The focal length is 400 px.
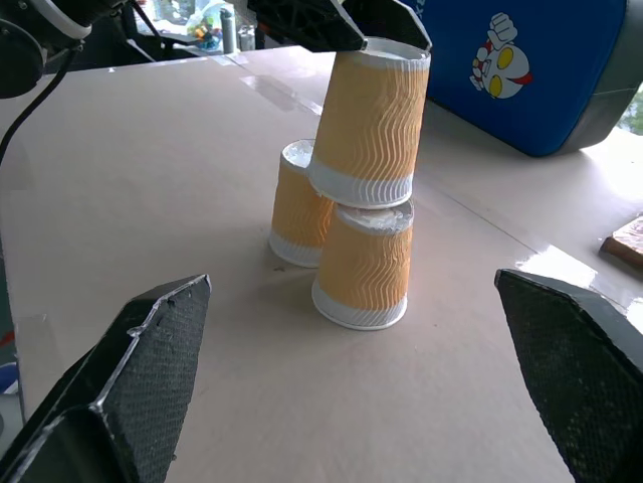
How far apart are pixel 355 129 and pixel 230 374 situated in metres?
0.166

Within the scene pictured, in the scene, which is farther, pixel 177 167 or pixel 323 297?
pixel 177 167

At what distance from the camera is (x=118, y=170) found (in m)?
0.424

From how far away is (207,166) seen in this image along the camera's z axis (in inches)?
17.28

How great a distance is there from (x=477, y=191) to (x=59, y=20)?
0.401 metres

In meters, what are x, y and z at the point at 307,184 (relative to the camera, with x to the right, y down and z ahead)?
(-0.005, -0.042, 0.295)

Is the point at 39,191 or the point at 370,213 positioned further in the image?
the point at 39,191

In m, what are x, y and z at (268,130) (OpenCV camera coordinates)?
(-0.060, -0.146, 0.519)

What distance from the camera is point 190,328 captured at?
8.6cm

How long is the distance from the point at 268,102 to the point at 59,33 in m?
0.328

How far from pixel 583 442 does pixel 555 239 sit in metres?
0.342

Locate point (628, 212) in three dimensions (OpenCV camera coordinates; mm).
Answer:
(319, -30, 397)

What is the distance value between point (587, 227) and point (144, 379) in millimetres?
427

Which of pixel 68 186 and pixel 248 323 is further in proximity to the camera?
pixel 68 186

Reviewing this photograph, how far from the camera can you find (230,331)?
27.2 cm

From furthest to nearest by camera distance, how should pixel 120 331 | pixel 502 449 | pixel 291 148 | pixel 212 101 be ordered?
pixel 212 101 > pixel 291 148 > pixel 502 449 > pixel 120 331

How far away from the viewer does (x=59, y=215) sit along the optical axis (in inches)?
14.16

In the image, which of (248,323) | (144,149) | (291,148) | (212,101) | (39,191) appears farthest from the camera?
(212,101)

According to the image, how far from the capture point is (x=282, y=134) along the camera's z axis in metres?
0.512

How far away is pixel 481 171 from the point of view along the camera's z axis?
0.454 metres

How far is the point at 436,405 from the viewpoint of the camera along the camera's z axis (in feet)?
0.776

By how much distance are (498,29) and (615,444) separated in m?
0.554

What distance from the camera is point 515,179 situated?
445 millimetres
